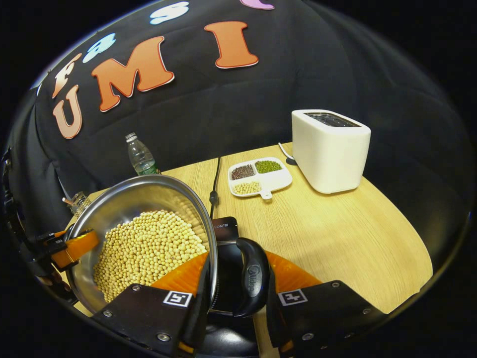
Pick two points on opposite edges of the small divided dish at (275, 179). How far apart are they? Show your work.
Real size: about 15.3 cm
Edges: (228, 185), (290, 174)
Size in pixels = sqrt((290 - 228)^2 + (185 - 174)^2) = 63 px
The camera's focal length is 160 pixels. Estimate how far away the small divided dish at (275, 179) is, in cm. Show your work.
Depth = focal length * real size / size in pixels = 160 * 15.3 / 63 = 38.9 cm
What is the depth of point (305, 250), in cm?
20.7
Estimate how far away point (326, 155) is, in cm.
23.7
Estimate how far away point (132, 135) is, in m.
0.329
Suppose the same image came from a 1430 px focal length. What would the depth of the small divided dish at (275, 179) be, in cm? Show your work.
Depth = focal length * real size / size in pixels = 1430 * 15.3 / 63 = 347.3 cm
